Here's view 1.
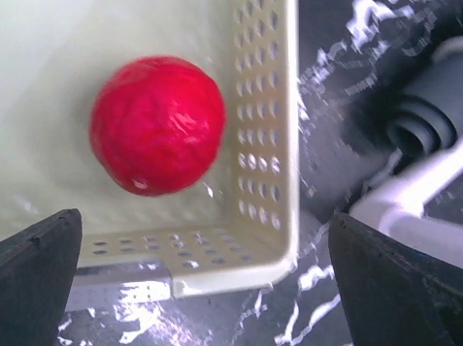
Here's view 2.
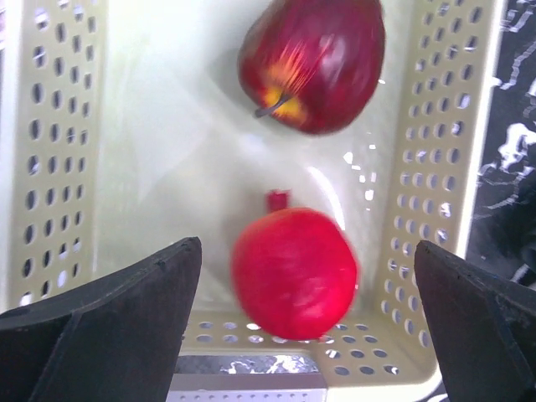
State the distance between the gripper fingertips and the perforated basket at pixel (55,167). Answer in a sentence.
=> The perforated basket at pixel (55,167) is 12.4 centimetres away.
